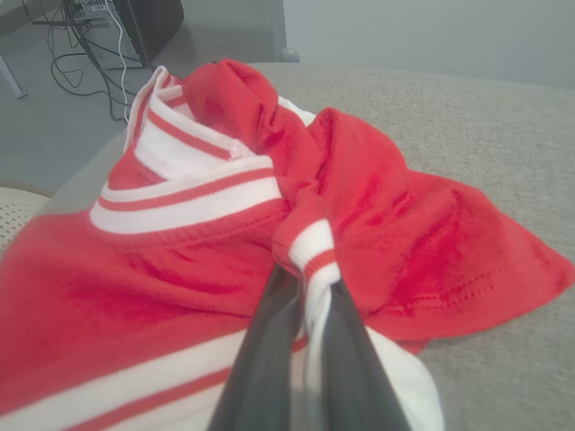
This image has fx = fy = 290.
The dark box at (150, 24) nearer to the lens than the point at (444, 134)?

no

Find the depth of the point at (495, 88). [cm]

21.7 cm

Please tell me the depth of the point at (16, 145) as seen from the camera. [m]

1.003 m

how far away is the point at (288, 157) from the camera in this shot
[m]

0.129 m

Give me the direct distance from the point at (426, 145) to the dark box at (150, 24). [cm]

138.8 cm

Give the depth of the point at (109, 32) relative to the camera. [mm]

1050 mm

